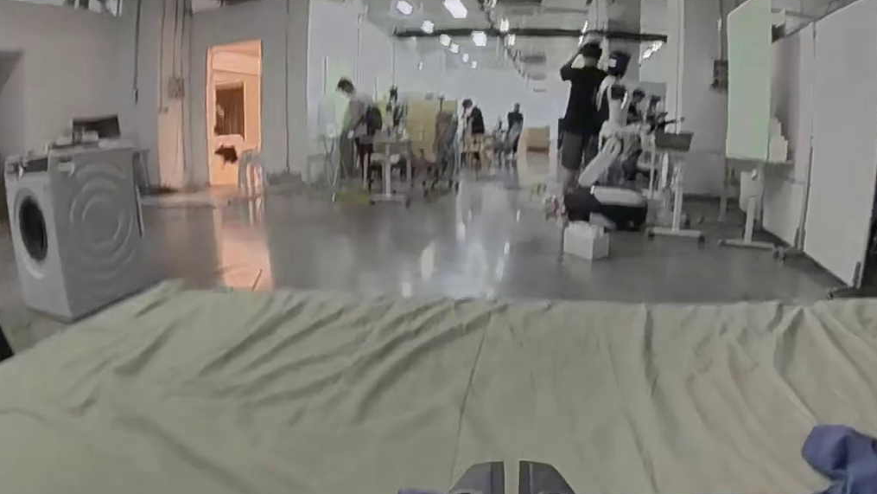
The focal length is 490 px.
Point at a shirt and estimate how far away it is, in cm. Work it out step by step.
Pixel: (581, 118)
Edges: (579, 133), (584, 65)
Span in pixels = √((584 - 579)² + (133 - 65)²) = 68 px
Real span ≈ 61.4 cm
Depth = focal length × real span / span in pixels = 490 × 61.4 / 68 = 442.4 cm
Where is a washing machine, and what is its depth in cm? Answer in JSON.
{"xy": [92, 275], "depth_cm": 188.4}
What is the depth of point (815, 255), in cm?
306.5
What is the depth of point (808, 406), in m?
0.609
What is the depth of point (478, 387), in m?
0.687
